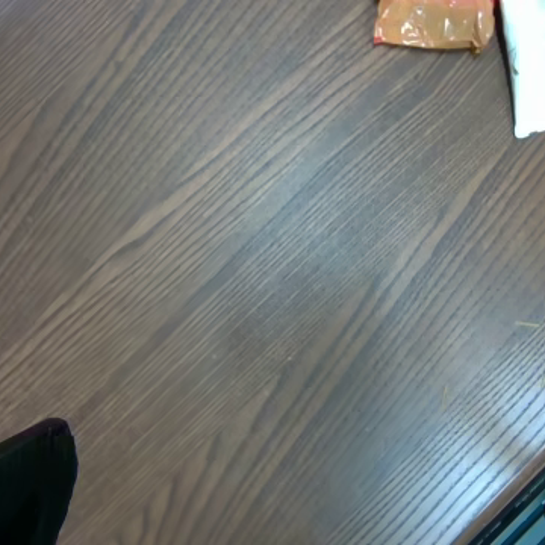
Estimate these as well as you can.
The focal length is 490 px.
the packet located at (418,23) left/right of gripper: right
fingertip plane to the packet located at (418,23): 34.9 cm
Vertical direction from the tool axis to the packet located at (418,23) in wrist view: up
